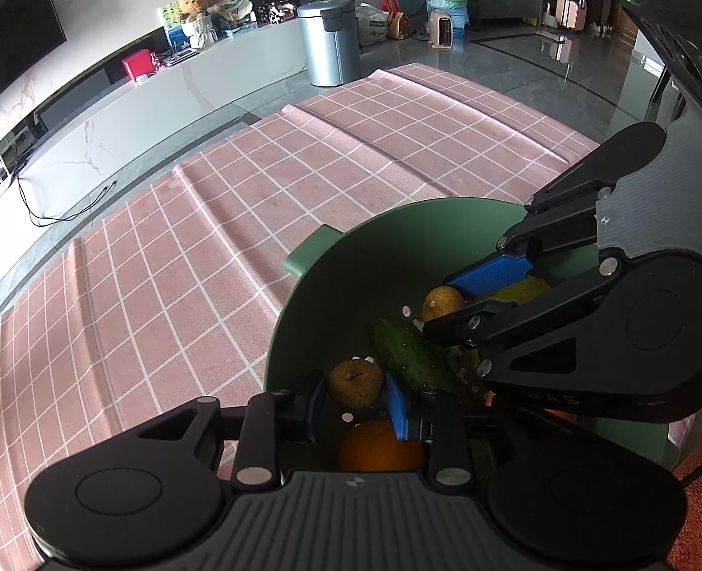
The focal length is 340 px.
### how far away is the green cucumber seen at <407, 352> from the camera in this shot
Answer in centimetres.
18.1 cm

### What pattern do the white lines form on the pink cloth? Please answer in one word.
Grid

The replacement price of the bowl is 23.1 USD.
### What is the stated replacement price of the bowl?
23.1 USD

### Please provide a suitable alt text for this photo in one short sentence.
Two black grippers reach into a green bowl of produce on a table covered with a pink cloth.

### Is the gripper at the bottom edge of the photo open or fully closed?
Open, with a gap between its fingers

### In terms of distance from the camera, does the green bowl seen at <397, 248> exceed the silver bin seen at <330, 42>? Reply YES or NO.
NO

